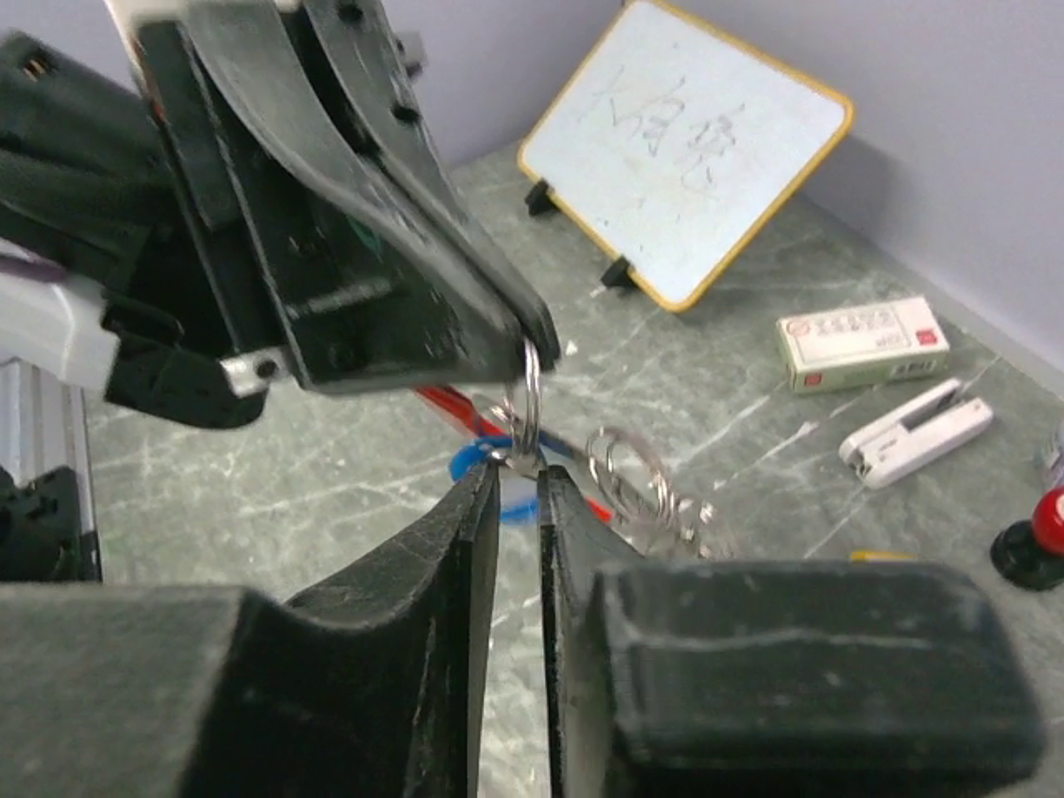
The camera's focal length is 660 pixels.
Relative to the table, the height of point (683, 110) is 0.103 m.
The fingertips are 0.318 m off the table.
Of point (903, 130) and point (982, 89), point (903, 130) is lower.
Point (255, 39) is 0.383 m above the table.
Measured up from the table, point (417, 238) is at 0.361 m.
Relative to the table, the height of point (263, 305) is 0.328 m.
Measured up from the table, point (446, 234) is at 0.358 m.
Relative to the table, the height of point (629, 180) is 0.060 m.
